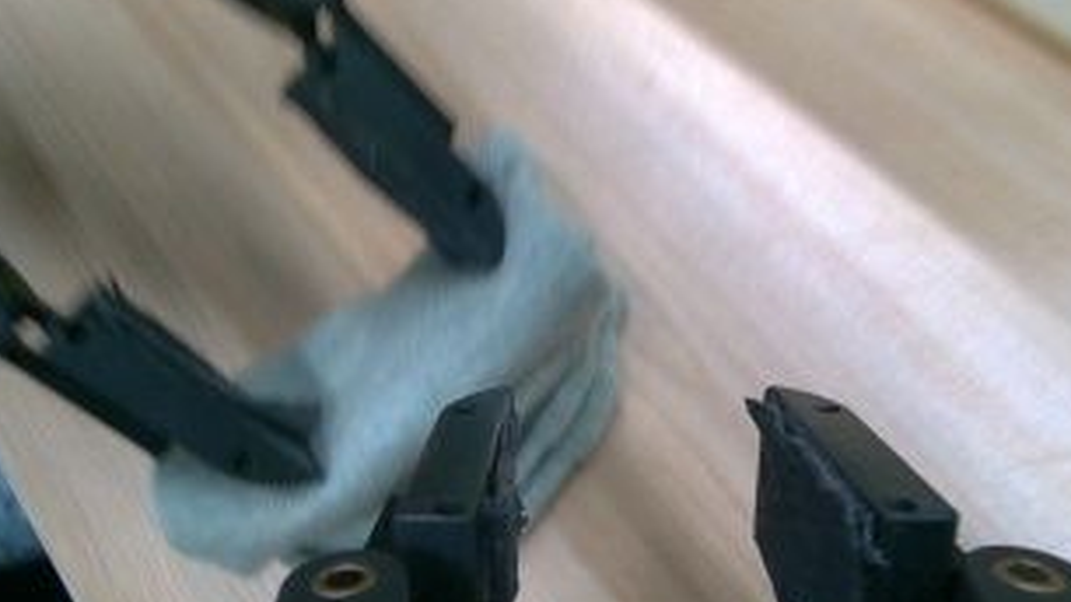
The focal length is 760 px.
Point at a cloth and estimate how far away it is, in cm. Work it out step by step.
Location: (463, 334)
Edges: (281, 555), (592, 248)
Apparent span = sqrt((592 - 281)^2 + (555 - 248)^2) = 437 px
Physical span ≈ 6.7 cm
Depth = focal length * physical span / apparent span = 760 * 6.7 / 437 = 11.7 cm
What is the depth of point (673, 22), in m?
0.17
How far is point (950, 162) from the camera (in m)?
0.15
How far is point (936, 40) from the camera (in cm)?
15.7
